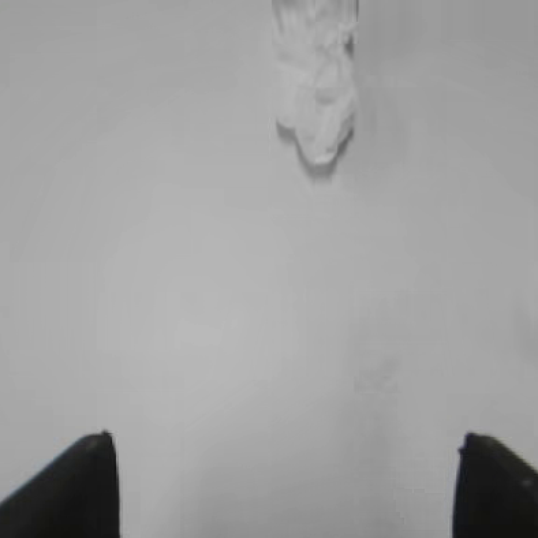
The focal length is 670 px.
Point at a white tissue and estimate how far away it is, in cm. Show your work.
Position in the image: (316, 30)
Endpoints: (281, 82), (352, 82)
Size in the image = 352 - 281 = 71 px
Physical size ≈ 3.2 cm
Distance from the camera = focal length × physical size / size in the image = 670 × 3.2 / 71 = 30.2 cm
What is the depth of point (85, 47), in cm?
32.4
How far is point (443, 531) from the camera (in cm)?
28.0
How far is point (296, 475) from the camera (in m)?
0.283
